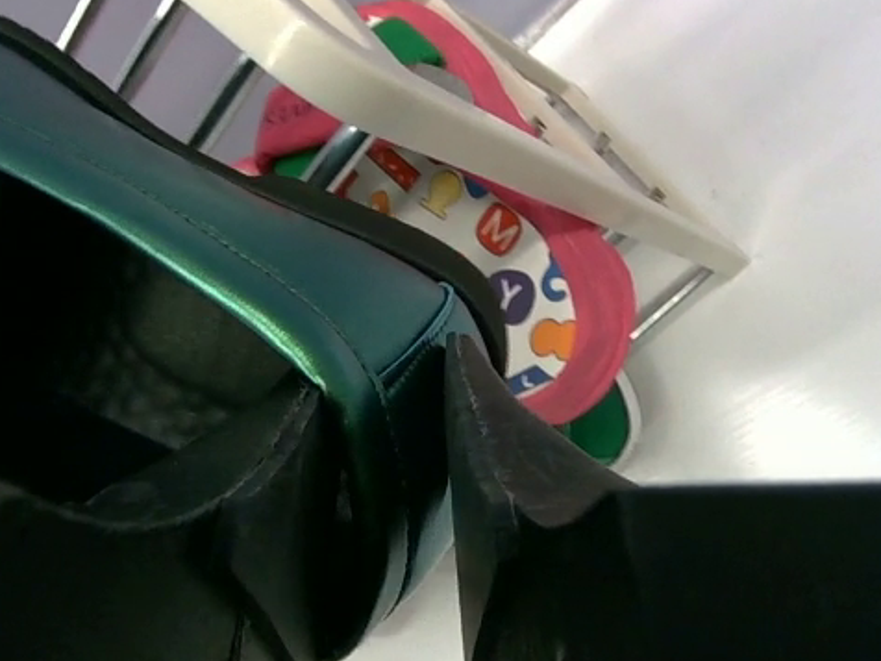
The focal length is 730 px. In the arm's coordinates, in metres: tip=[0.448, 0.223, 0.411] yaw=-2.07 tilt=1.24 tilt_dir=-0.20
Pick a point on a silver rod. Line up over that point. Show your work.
Silver rod: pixel (657, 311)
Spot straight below the gripper: (394, 357)
Gap right in the picture ≈ -0.093 m, ignoring height (the point only appears right of the landing spot because of the viewpoint)
Gap up in the picture ≈ 0.071 m
Picture right, in the arm's axes = (cos(yaw), sin(yaw)) = (cos(-2.07), sin(-2.07)) = (-0.479, -0.878)
Picture up, in the arm's axes = (-sin(yaw), cos(yaw)) = (0.878, -0.479)
Move = gap right · picture right + gap up · picture up = -0.093 · (-0.479, -0.878) + 0.071 · (0.878, -0.479) = (0.107, 0.048) m
New position = tip + move = (0.448, 0.223) + (0.107, 0.048) = (0.555, 0.271) m
Distance to move = √(0.107² + 0.048²) = 0.117 m
Already lined up (within 0.02 m)? 0.117 ≥ 0.02, so no
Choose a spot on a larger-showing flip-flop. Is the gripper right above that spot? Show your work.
Larger-showing flip-flop: pixel (558, 276)
Spot straight below the gripper: (394, 357)
Gap right in the picture ≈ -0.044 m, ignoring height (the point only appears right of the landing spot because of the viewpoint)
Gap up in the picture ≈ 0.049 m
Picture right, in the arm's axes = (cos(yaw), sin(yaw)) = (cos(-2.07), sin(-2.07)) = (-0.479, -0.878)
Picture up, in the arm's axes = (-sin(yaw), cos(yaw)) = (0.878, -0.479)
Move = gap right · picture right + gap up · picture up = -0.044 · (-0.479, -0.878) + 0.049 · (0.878, -0.479) = (0.064, 0.015) m
New position = tip + move = (0.448, 0.223) + (0.064, 0.015) = (0.512, 0.238) m
Distance to move = √(0.064² + 0.015²) = 0.066 m
Lined up (within 0.02 m)? 0.066 ≥ 0.02, so no
